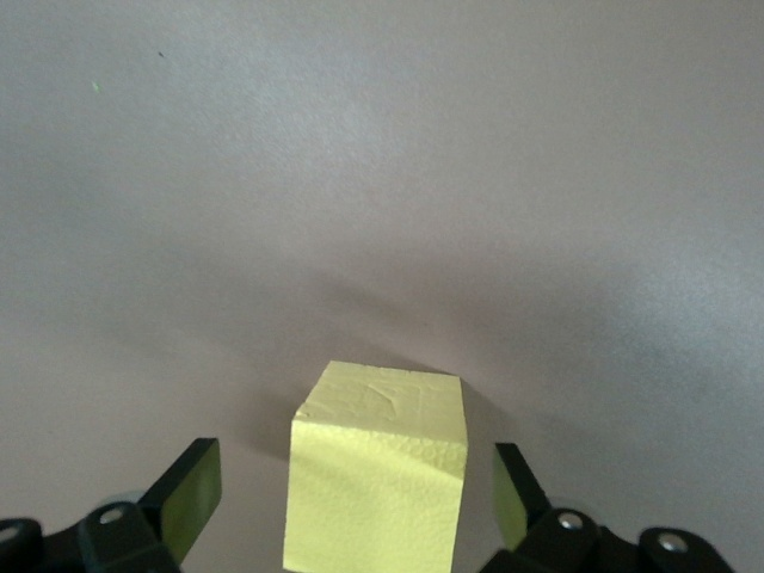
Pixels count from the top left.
> How far does the yellow block at (379, 467) lie from the point of view of this shot? Reply in plain English.
The yellow block at (379, 467) appears at a camera distance of 15.5 cm.
> How far should the hand move laterally to line up with the yellow block at (379, 467)? Reply in plain English.
The left/right gap between the gripper fingers and the yellow block at (379, 467) measures 0.8 cm right.
